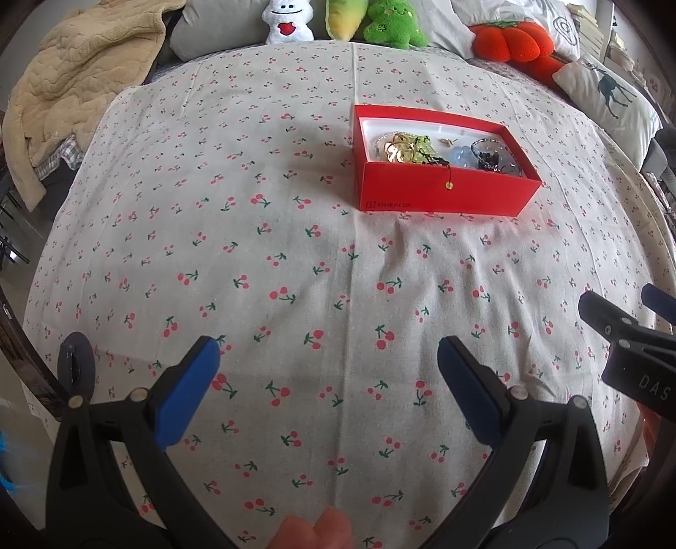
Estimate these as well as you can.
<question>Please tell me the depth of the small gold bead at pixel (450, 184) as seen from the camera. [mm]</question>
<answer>179 mm.</answer>
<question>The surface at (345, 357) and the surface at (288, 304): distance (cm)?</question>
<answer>5.3 cm.</answer>
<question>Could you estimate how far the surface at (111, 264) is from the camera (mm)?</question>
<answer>198 mm.</answer>
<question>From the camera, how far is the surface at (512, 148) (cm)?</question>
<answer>20.7 cm.</answer>
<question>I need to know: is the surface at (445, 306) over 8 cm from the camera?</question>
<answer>Yep.</answer>
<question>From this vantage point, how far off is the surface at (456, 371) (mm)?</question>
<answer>86 mm.</answer>
